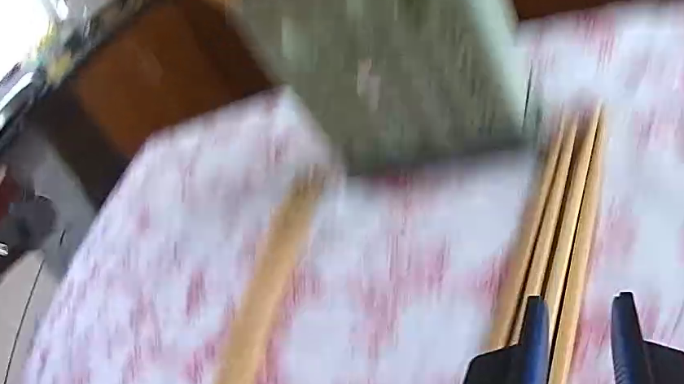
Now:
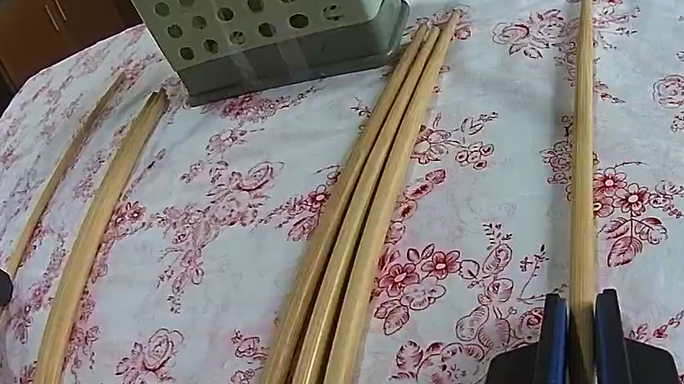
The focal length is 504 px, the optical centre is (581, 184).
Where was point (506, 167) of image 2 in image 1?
[646, 246]
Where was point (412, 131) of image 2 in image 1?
[569, 212]
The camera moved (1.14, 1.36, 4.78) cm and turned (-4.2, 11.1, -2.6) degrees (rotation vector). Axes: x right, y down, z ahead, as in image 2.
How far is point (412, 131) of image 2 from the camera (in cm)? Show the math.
Same point in image 1: (569, 212)
Lens distortion: too large to triangulate
Depth ~ 17.1 cm
